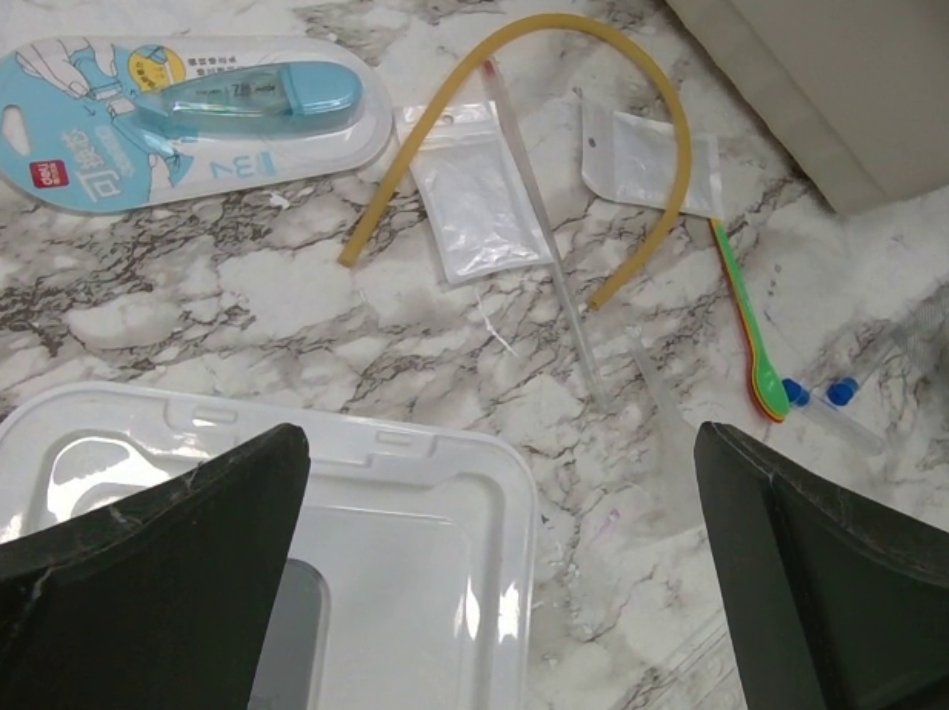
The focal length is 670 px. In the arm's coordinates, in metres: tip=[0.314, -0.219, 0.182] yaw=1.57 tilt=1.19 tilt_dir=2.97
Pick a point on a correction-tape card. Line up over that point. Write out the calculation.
Correction-tape card: at (129, 123)
Spot straight below the gripper: (378, 492)
Gap right in the picture ≈ -0.116 m
Gap up in the picture ≈ 0.154 m
Picture right, in the arm's axes = (cos(yaw), sin(yaw)) = (cos(1.57), sin(1.57)) = (0.001, 1.000)
Picture up, in the arm's axes = (-sin(yaw), cos(yaw)) = (-1.000, 0.001)
Move = gap right × picture right + gap up × picture up = -0.116 × (0.001, 1.000) + 0.154 × (-1.000, 0.001) = (-0.154, -0.116) m
Target = tip + move = (0.314, -0.219) + (-0.154, -0.116) = (0.160, -0.335) m
Length of the move = √((-0.154)² + (-0.116)²) = 0.193 m
Lined up to begin with (within 0.02 m)? 0.193 ≥ 0.02, so no
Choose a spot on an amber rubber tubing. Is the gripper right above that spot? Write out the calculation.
Amber rubber tubing: at (537, 23)
Spot straight below the gripper: (378, 492)
Gap right in the picture ≈ 0.075 m
Gap up in the picture ≈ 0.270 m
Picture right, in the arm's axes = (cos(yaw), sin(yaw)) = (cos(1.57), sin(1.57)) = (0.001, 1.000)
Picture up, in the arm's axes = (-sin(yaw), cos(yaw)) = (-1.000, 0.001)
Move = gap right × picture right + gap up × picture up = 0.075 × (0.001, 1.000) + 0.270 × (-1.000, 0.001) = (-0.270, 0.075) m
Target = tip + move = (0.314, -0.219) + (-0.270, 0.075) = (0.044, -0.144) m
Length of the move = √((-0.270)² + 0.075²) = 0.280 m
Lined up (within 0.02 m)? 0.280 ≥ 0.02, so no
